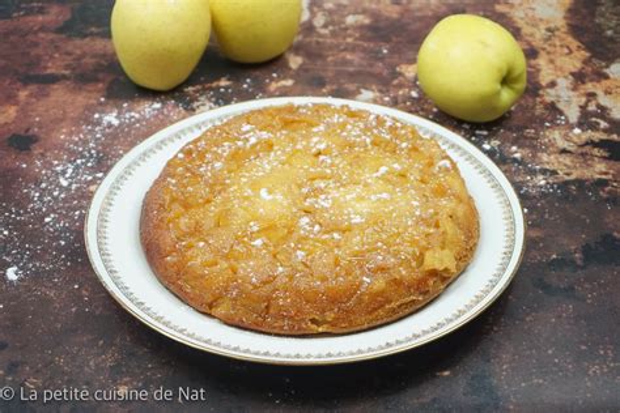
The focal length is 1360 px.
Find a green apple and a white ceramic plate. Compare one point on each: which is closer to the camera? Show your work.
Green apple: pixel (471, 68), depth ≈ 101.7 cm
White ceramic plate: pixel (277, 349), depth ≈ 78.2 cm
Depths: 78.2 < 101.7
Answer: white ceramic plate
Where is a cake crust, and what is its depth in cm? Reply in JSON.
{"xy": [308, 220], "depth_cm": 83.8}
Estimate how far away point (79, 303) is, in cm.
86.8
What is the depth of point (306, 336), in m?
0.80
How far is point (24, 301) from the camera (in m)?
0.87
